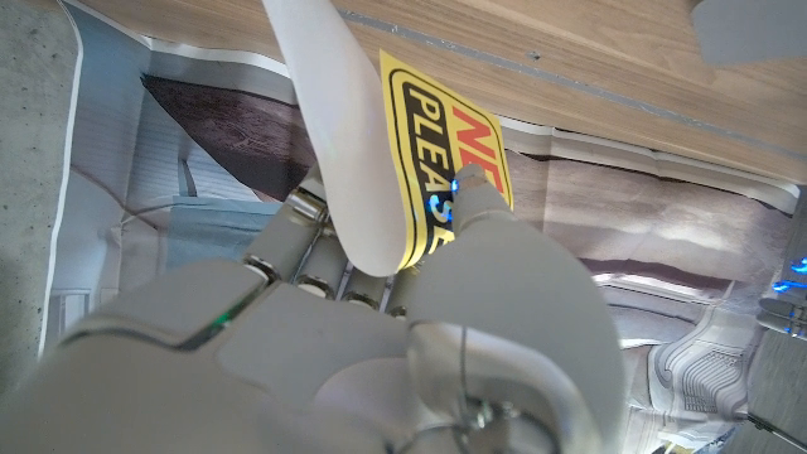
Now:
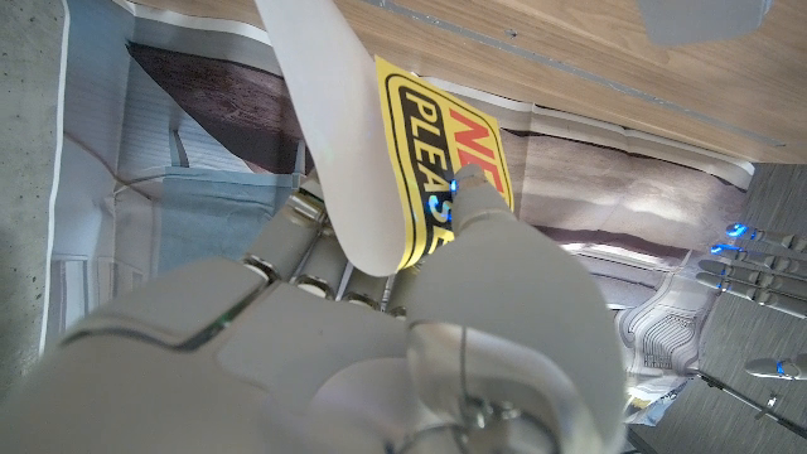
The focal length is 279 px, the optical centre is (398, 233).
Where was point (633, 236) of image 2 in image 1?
[668, 266]
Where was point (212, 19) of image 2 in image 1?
[224, 50]
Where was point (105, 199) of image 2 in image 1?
[111, 230]
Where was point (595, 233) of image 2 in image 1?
[625, 263]
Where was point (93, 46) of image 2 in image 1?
[107, 79]
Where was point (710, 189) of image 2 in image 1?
[752, 215]
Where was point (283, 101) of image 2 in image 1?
[293, 129]
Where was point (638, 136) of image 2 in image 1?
[669, 159]
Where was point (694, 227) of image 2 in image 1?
[736, 256]
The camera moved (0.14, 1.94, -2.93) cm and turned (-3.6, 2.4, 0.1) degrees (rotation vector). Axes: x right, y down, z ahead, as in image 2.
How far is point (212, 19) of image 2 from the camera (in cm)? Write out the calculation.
Same point in image 1: (224, 50)
Lens distortion: small, but non-square pixels can throw off triangulation
Depth by eye ~ 43.8 cm
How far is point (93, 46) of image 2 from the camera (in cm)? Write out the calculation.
Same point in image 1: (107, 79)
Lens distortion: small, but non-square pixels can throw off triangulation
Depth by eye ~ 38.7 cm
